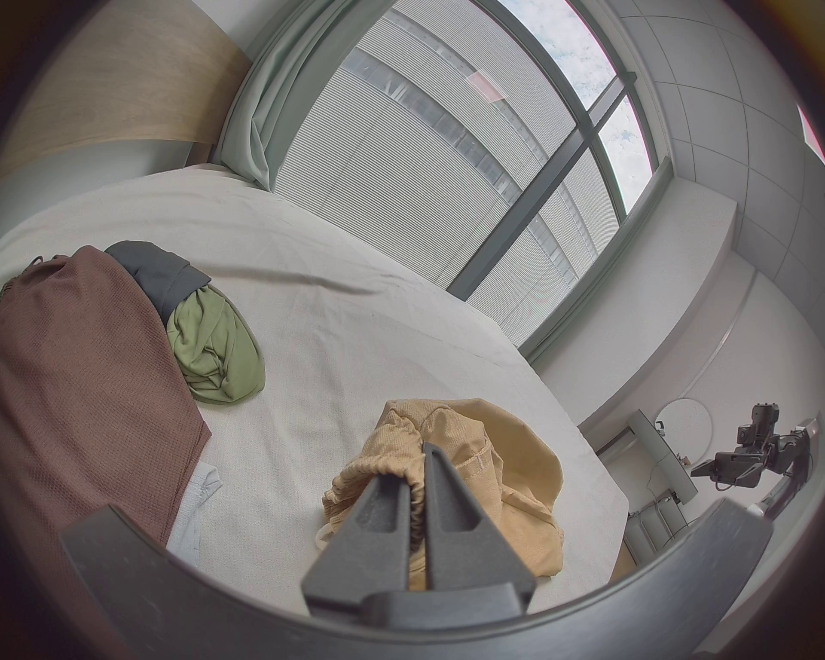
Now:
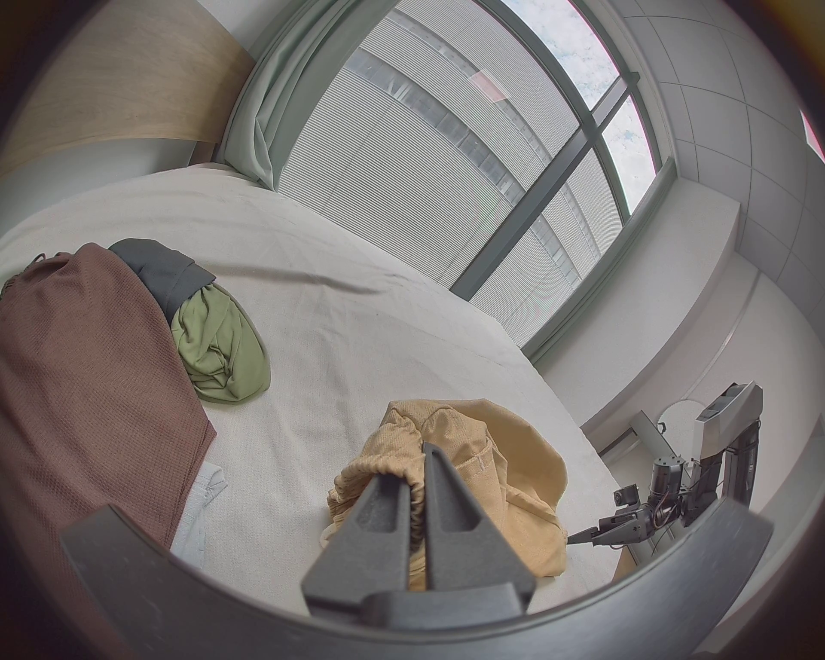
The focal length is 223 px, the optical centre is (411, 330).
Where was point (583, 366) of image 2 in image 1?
[580, 365]
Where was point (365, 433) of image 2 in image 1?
[360, 433]
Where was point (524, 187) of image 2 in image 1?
[520, 187]
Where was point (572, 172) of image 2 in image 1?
[569, 171]
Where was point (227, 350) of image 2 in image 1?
[222, 351]
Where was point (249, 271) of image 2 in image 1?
[244, 272]
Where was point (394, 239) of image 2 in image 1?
[390, 239]
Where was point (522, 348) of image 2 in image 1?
[519, 348]
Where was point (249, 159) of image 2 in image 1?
[246, 159]
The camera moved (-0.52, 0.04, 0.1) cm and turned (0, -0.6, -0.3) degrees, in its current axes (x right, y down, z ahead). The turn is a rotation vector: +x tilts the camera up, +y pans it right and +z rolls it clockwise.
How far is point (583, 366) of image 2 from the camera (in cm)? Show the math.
Match in image 1: (580, 365)
Lens distortion: too large to triangulate
Depth by eye ≈ 160.5 cm
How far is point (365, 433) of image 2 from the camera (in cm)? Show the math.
Match in image 1: (360, 433)
Lens distortion: small
With the camera's turn undone = (360, 433) rotated by (0, 0.6, 0.3) degrees = (362, 432)
Shift in x = 362 − 365 = -3 px, too small to triangulate
Depth by eye ≈ 25.3 cm
